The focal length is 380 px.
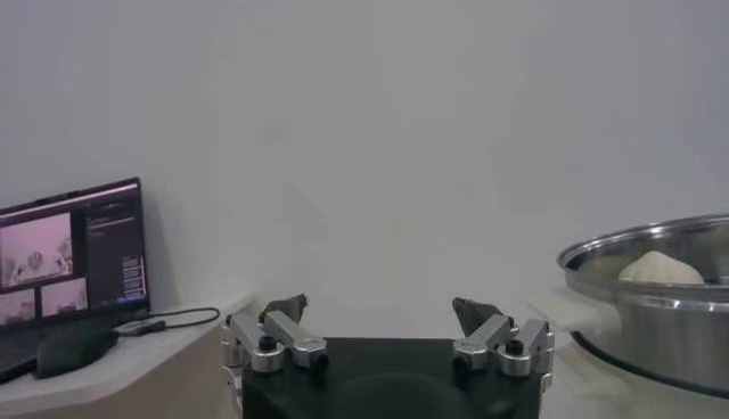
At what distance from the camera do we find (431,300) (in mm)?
659

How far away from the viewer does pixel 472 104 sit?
2.114 feet

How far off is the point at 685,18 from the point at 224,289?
904 mm

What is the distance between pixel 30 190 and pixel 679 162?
3.949ft

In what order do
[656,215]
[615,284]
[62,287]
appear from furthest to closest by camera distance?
[62,287]
[656,215]
[615,284]

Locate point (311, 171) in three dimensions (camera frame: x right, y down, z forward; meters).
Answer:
(-0.100, -0.072, 0.686)

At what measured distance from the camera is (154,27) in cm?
72.6

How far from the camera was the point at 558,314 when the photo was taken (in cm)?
32.8

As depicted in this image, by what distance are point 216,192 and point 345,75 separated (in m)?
0.326

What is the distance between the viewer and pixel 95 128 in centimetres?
74.3

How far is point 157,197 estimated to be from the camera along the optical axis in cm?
72.7

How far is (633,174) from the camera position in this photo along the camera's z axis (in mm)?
604

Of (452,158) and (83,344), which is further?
(452,158)

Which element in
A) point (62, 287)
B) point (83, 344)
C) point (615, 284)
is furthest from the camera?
point (62, 287)

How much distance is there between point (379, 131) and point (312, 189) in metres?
0.160

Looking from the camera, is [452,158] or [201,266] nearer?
[452,158]

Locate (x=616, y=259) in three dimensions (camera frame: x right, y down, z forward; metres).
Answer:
(0.302, 0.058, 0.448)

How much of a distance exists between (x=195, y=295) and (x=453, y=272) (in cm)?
48.9

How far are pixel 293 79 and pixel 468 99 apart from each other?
0.319 meters

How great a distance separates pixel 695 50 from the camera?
585mm

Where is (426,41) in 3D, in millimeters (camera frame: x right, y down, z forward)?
(106, -297, 655)

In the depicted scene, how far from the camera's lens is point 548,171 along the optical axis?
62.7 cm
